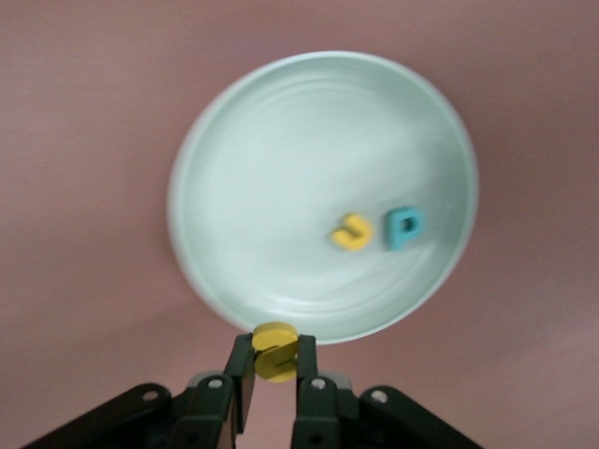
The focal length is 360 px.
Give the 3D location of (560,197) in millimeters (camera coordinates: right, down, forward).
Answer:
(201, -22, 280)

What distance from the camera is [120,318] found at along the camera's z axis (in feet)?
0.88

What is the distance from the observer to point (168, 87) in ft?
0.72

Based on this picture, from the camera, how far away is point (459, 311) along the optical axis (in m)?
0.31

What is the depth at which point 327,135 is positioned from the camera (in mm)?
237

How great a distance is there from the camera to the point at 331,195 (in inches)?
9.97

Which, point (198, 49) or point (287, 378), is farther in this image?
point (198, 49)

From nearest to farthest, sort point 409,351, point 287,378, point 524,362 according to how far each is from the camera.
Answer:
1. point 287,378
2. point 409,351
3. point 524,362

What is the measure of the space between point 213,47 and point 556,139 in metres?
0.25

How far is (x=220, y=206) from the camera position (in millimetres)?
244

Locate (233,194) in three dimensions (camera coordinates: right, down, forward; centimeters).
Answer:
(-4.6, -2.1, 24.3)

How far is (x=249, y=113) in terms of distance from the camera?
0.726 feet

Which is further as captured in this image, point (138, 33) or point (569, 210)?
point (569, 210)

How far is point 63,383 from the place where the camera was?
11.16 inches

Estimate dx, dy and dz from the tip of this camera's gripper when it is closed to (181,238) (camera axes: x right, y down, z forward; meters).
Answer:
(-0.065, -0.052, 0.064)

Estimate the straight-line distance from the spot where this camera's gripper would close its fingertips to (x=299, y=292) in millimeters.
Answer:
113

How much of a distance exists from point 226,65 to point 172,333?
19.9 cm

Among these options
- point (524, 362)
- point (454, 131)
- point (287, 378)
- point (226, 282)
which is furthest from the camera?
point (524, 362)

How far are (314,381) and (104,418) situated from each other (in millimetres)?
62

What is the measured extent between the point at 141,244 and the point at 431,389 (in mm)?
285

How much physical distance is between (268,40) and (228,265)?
14.9 centimetres

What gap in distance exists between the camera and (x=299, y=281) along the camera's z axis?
10.76 inches

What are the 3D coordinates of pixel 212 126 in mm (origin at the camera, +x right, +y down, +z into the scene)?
(-52, -58, 211)

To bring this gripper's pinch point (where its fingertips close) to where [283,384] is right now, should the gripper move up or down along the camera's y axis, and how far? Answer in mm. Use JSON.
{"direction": "down", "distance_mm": 78}

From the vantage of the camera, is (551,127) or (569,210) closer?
(551,127)

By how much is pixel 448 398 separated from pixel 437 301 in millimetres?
113

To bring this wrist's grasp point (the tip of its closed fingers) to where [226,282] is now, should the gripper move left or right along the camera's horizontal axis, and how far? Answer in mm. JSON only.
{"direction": "left", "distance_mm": 42}
